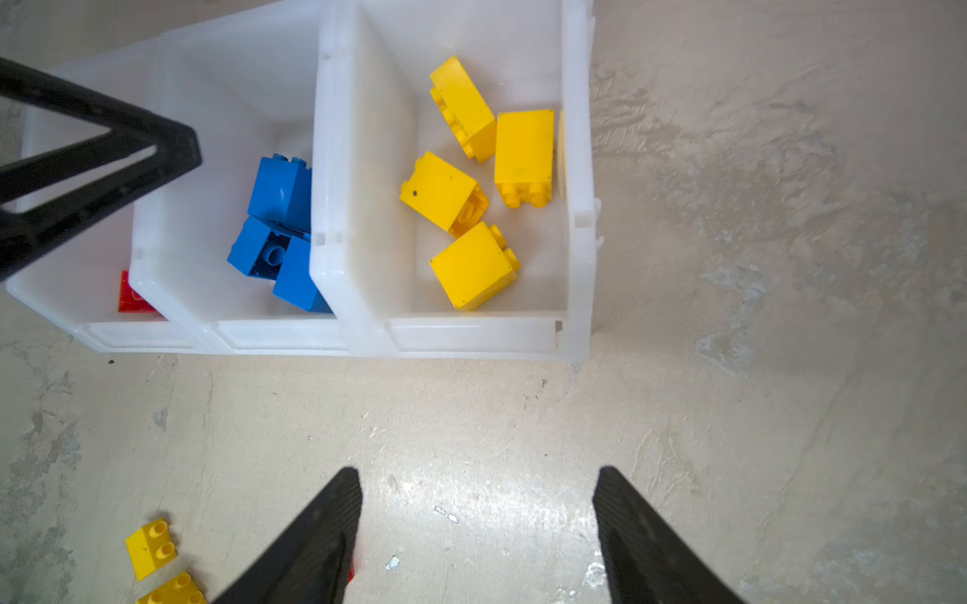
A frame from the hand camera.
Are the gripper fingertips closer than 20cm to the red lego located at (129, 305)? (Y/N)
N
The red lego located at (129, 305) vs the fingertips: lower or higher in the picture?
higher
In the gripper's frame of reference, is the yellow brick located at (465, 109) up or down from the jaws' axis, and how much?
up: 8.9cm
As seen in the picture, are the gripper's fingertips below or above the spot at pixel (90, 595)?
above
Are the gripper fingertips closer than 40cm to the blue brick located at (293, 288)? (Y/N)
Y
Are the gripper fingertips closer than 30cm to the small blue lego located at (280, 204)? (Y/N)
Y
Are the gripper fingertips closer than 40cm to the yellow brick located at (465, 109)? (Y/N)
Y
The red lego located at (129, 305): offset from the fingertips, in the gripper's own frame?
left: 27.2cm, then down: 3.8cm, then forward: 17.7cm
